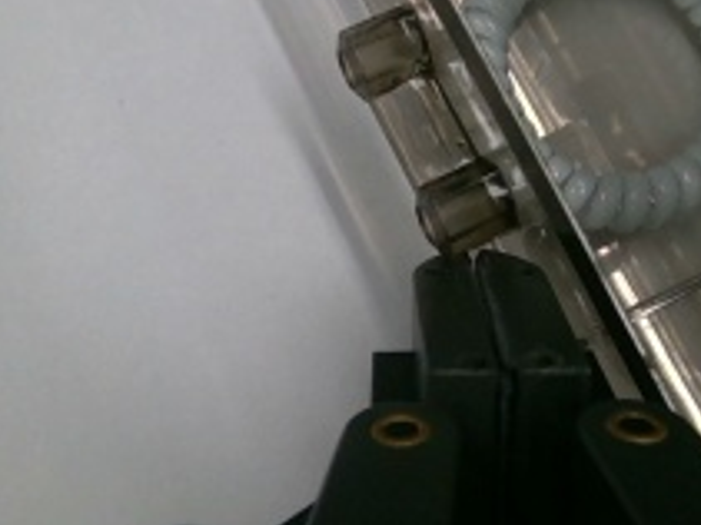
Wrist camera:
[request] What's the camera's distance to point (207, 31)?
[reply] 0.122 meters
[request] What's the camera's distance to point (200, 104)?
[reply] 0.119 meters
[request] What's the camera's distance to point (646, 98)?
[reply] 0.116 meters
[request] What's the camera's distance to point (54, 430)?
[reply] 0.109 meters
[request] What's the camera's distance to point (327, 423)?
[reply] 0.109 meters
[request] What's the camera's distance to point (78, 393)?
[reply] 0.110 meters
